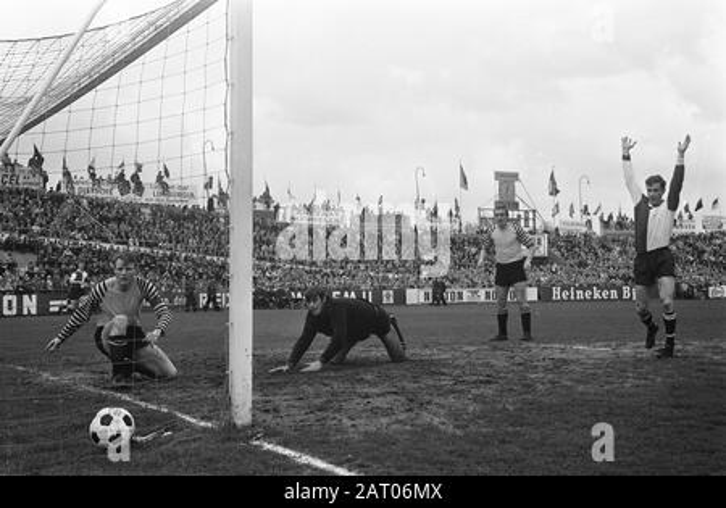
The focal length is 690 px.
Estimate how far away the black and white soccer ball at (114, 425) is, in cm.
455.1
